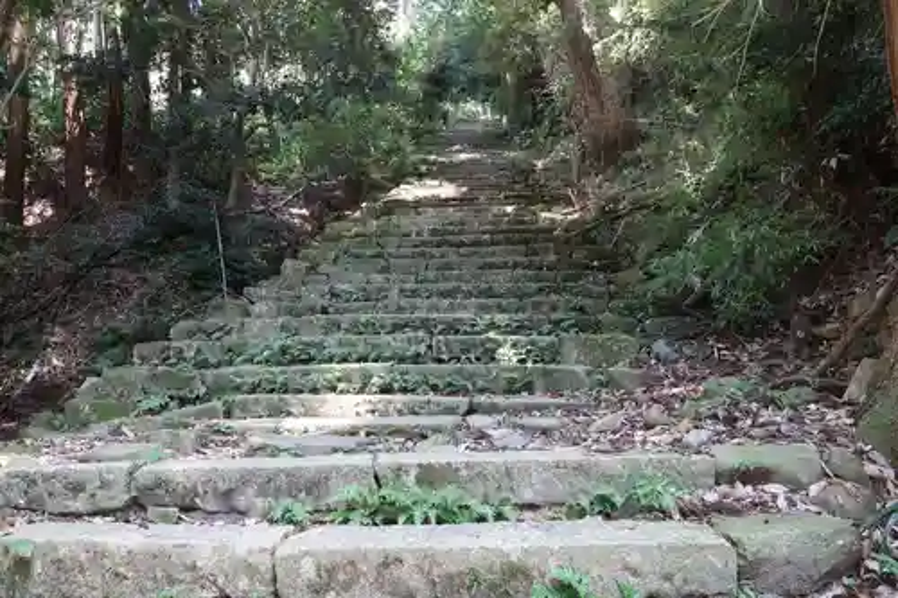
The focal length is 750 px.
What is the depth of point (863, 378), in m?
3.311
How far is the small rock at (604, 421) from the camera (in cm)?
353.9
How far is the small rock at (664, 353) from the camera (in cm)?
465.0
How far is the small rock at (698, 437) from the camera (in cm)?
311.6
